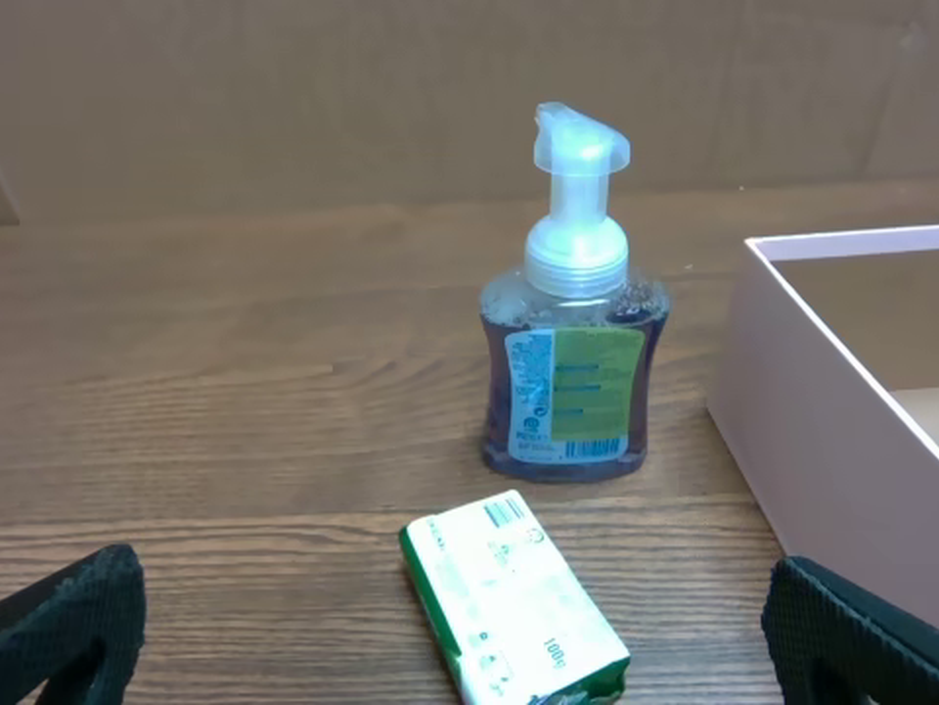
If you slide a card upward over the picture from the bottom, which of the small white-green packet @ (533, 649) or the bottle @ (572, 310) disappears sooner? the small white-green packet
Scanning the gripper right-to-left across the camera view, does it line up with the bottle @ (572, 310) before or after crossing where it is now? before
